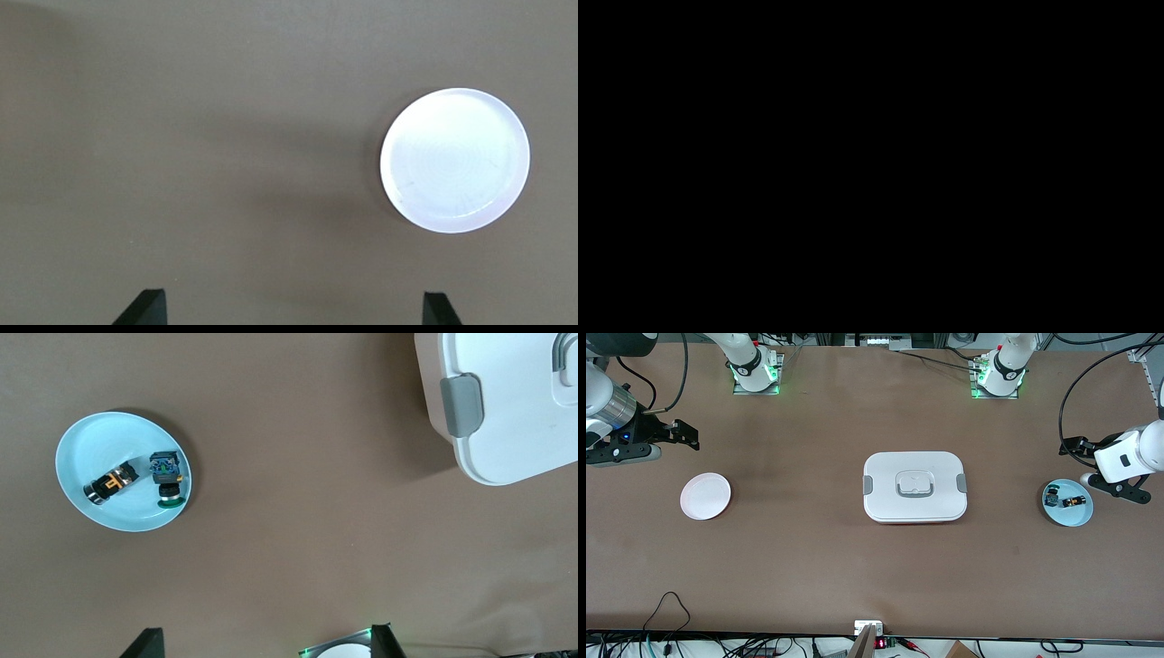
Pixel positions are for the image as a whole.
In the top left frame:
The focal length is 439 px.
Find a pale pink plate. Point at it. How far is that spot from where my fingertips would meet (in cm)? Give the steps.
Where the fingertips would meet: at (299, 302), depth: about 16.4 cm
Pale pink plate: at (454, 158), depth: about 55.5 cm
Ahead = object depth - fingertip depth = 55.5 - 16.4 = 39.1 cm
Right of the fingertips: about 17.1 cm
Down from the fingertips: about -4.1 cm
Total distance = sqrt(ahead^2 + right^2 + down^2) = sqrt(39.1^2 + 17.1^2 + (-4.1)^2) = 42.9 cm
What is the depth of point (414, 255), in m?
0.587
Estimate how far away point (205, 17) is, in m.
0.532
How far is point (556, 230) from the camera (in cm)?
57.7
